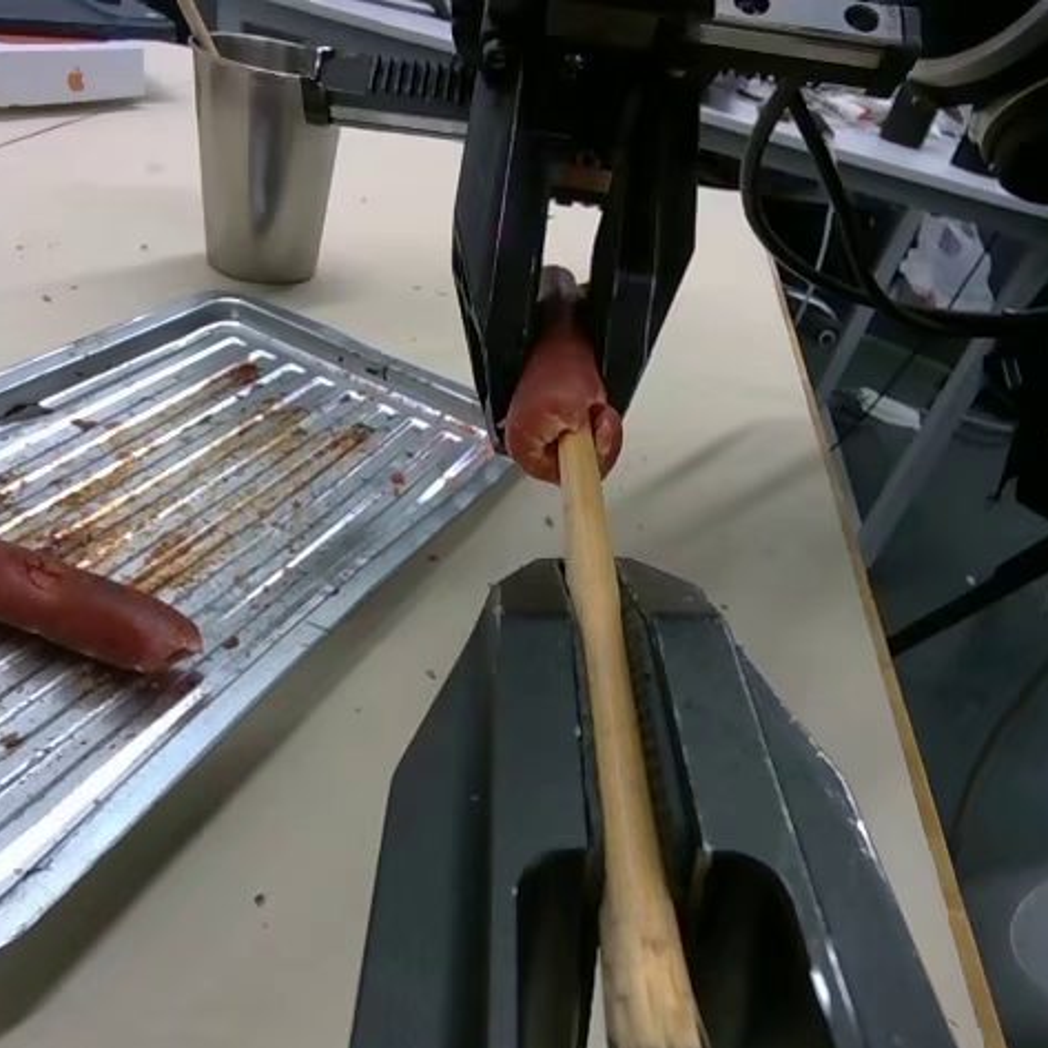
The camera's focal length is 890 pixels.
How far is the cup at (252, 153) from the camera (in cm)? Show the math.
True span ≈ 5.6 cm
Endpoints: (201, 157), (336, 148)
Apparent span = √((336 − 201)² + (157 − 148)²) = 135 px
Distance from the camera = focal length × true span / apparent span = 890 × 5.6 / 135 = 36.9 cm
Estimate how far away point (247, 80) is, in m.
0.337
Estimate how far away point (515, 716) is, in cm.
6.7
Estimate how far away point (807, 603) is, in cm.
27.1
